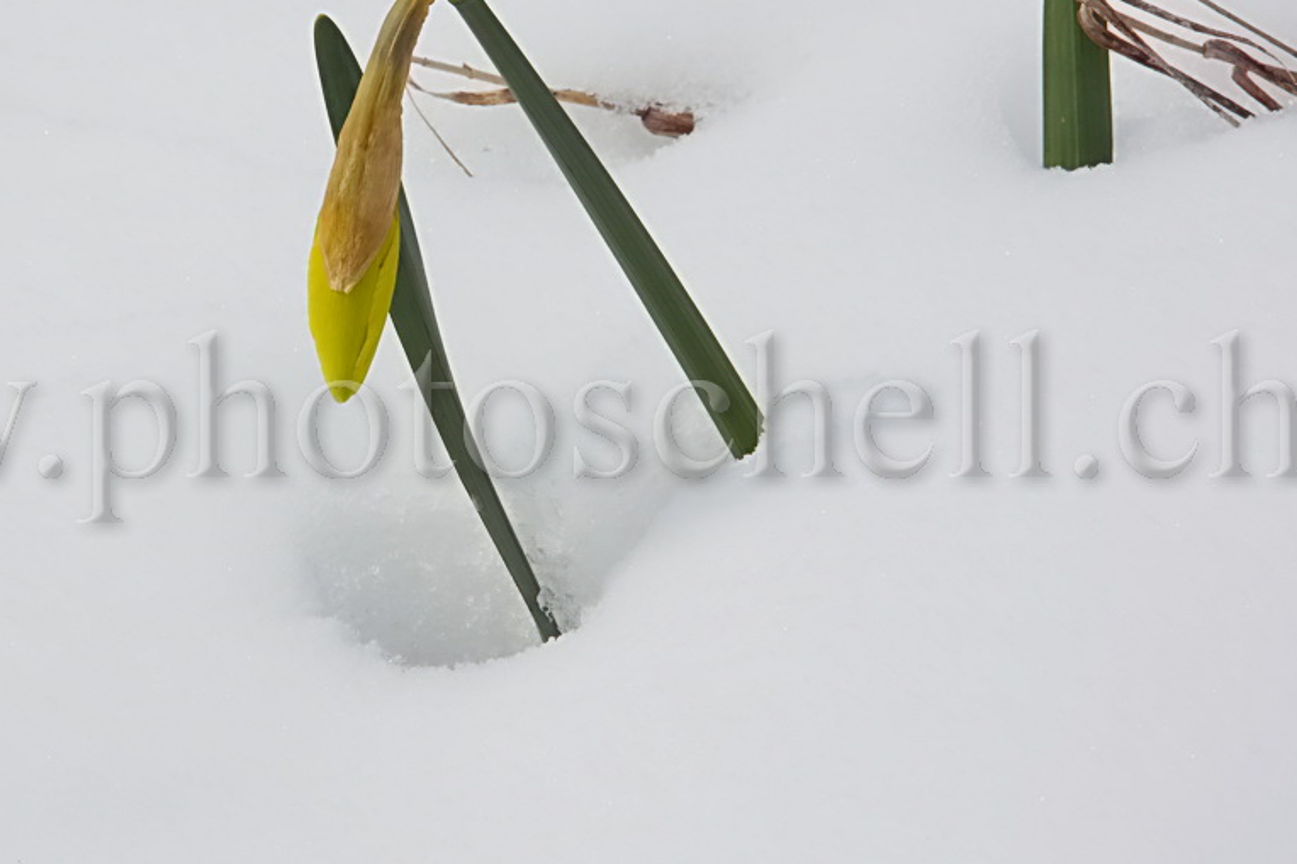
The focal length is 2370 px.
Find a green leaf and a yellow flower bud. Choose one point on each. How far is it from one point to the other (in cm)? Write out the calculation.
Green leaf: at (433, 352), depth ~ 37.5 cm
Yellow flower bud: at (367, 197), depth ~ 32.2 cm
Offset in the image plane ~ 2.3 cm
Depth offset = 37.5 - 32.2 = 5.3 cm
Total distance = sqrt(offset in the image plane**2 + depth offset**2) = sqrt(2.3**2 + 5.3**2) = 5.8 cm
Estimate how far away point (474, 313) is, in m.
0.439
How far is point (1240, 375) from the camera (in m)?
0.381
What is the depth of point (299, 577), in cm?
40.6
